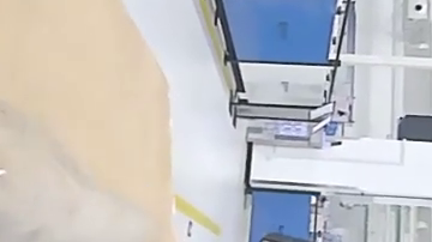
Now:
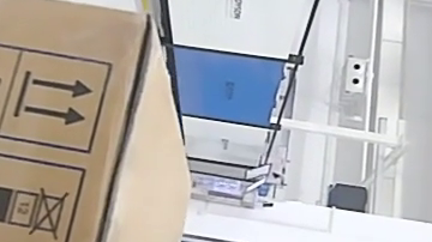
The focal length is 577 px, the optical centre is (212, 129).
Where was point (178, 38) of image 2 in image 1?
out of view
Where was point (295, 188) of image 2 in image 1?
[364, 124]
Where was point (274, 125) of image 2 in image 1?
[333, 61]
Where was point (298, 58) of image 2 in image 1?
out of view
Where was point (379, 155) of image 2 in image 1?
out of view
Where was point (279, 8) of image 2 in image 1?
out of view
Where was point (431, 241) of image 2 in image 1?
out of view
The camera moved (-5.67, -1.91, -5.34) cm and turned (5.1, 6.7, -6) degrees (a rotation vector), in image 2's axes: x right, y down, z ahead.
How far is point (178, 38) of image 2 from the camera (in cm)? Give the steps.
Match in image 1: out of view, so can't triangulate
Depth by eye ≈ 418.8 cm
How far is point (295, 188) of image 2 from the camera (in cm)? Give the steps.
Match in image 1: (364, 124)
Lens distortion: small
Without the rotation = (364, 124) rotated by (-5.1, -6.7, 6) degrees = (291, 187)
Disparity in x = 291 - 295 = -4 px, too small to triangulate
Depth by eye ≈ 664.2 cm
